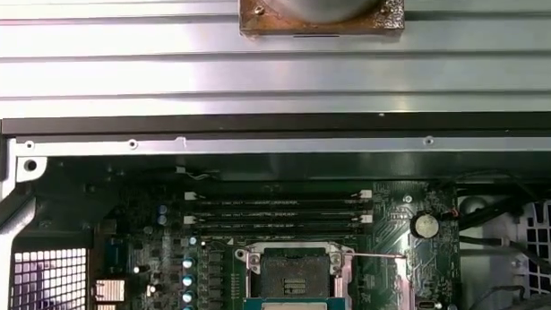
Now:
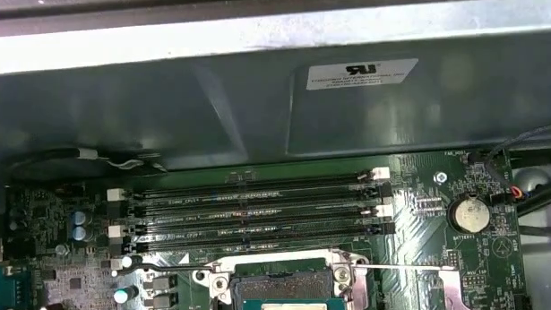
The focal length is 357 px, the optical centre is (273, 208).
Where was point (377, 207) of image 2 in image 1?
[362, 216]
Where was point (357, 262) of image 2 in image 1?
[347, 251]
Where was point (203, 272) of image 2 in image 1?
[242, 252]
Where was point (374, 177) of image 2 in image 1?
[361, 196]
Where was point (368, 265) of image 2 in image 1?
[354, 253]
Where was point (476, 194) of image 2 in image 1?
[430, 212]
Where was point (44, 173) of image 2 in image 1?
[144, 178]
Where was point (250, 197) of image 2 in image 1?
[277, 203]
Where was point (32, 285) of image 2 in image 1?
[126, 252]
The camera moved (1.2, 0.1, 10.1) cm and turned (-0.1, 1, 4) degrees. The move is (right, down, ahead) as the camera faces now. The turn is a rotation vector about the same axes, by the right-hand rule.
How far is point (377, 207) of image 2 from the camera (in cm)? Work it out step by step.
In image 1: (362, 216)
Lens distortion: small
With the camera's turn undone = (362, 216) rotated by (0.1, -1, -4) degrees = (356, 209)
Shift in x = 356 − 377 = -21 px
Pixels from centre = 356 − 273 = 83 px
Depth = (focal length × move right − pixels from centre × move ahead) / shift = (357 × 1.2 − 83 × 10.1) / (-21) = (428.4 − 838.3) / (-21) = -409.9 / (-21) = 19.5 cm
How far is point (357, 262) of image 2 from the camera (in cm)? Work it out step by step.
In image 1: (347, 251)
Lens distortion: small
With the camera's turn undone = (347, 251) rotated by (0.1, -1, -4) degrees = (343, 245)
Shift in y = 245 − 262 = -17 px
Pixels from centre = 245 − 208 = 37 px
Depth = (focal length × move down − pixels from centre × move ahead) / shift = (357 × 0.1 − 37 × 10.1) / (-17) = (35.7 − 373.7) / (-17) = -338 / (-17) = 19.9 cm
